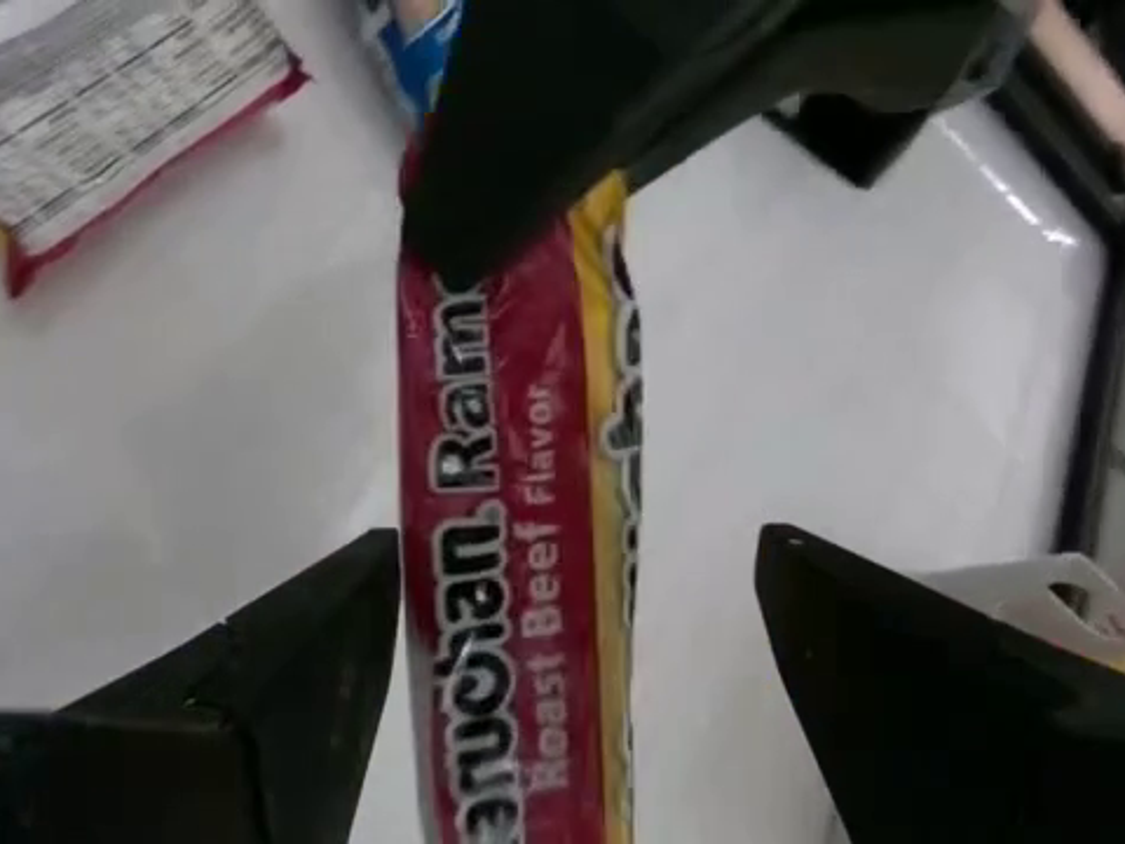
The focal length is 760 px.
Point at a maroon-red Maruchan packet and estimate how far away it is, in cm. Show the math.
Location: (523, 343)
Edge pixels: (404, 509), (638, 509)
Size in pixels = 638 − 404 = 234 px
Real size ≈ 2.9 cm
Distance from the camera = focal length × real size ÷ size in pixels = 760 × 2.9 ÷ 234 = 9.4 cm
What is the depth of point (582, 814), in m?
0.094
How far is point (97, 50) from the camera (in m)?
0.235
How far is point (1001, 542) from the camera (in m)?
0.464
